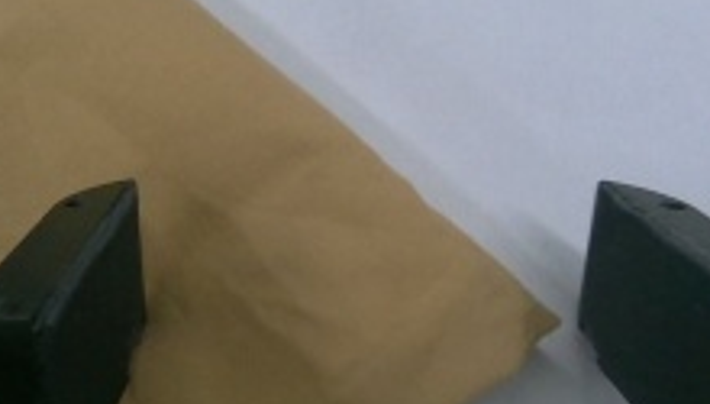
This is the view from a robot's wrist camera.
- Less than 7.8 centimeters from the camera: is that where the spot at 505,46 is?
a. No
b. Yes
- a. No
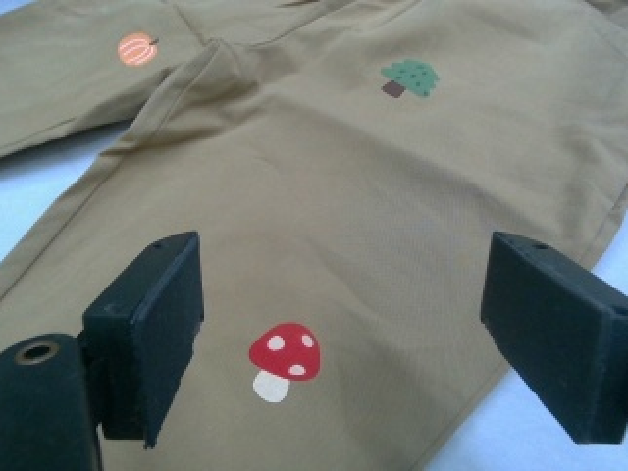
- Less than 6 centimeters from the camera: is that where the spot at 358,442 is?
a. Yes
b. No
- b. No
